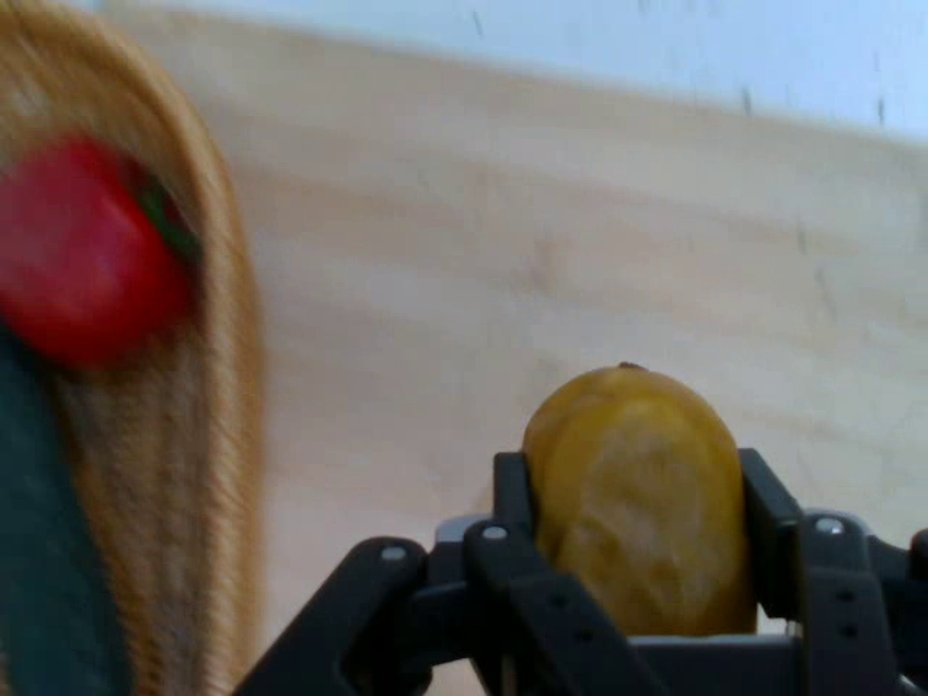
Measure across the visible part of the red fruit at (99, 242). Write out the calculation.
Physical span ~ 8.1 cm
Opposite edges: (99, 144), (99, 363)
Apparent span = 363 - 144 = 219 px
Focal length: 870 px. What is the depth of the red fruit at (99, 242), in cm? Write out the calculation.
Distance = focal length * physical span / apparent span = 870 * 8.1 / 219 = 32.2 cm
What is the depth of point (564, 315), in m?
0.342
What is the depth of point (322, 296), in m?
0.360
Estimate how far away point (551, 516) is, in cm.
15.7
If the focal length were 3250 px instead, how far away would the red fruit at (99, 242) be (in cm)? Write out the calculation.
Distance = focal length * physical span / apparent span = 3250 * 8.1 / 219 = 120.2 cm
